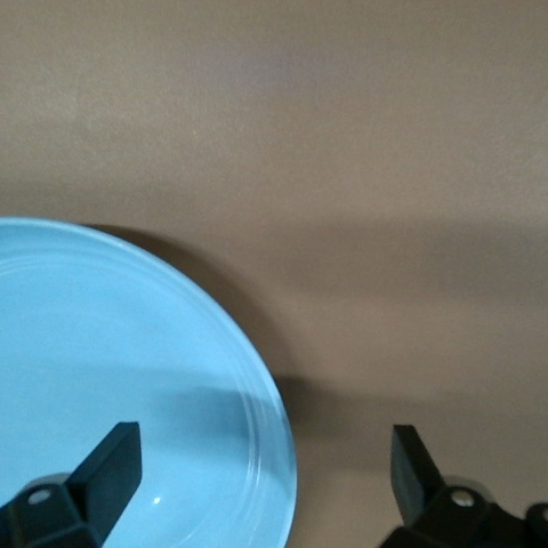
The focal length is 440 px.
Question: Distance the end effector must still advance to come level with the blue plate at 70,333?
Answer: 2.6 centimeters.

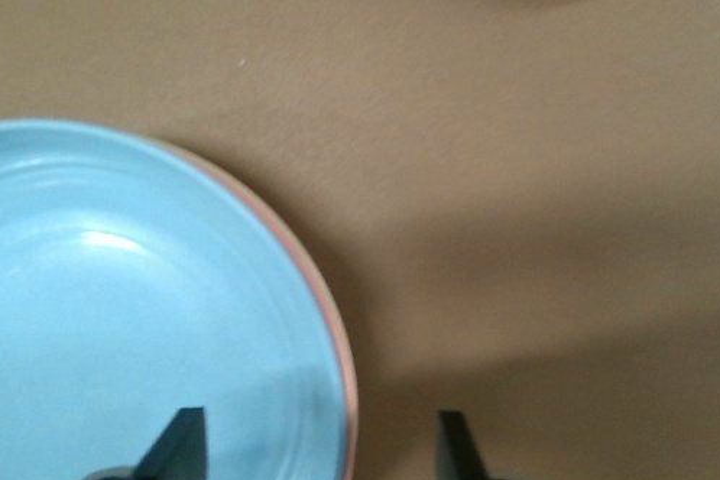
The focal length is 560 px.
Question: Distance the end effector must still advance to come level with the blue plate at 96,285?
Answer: 6.2 centimeters.

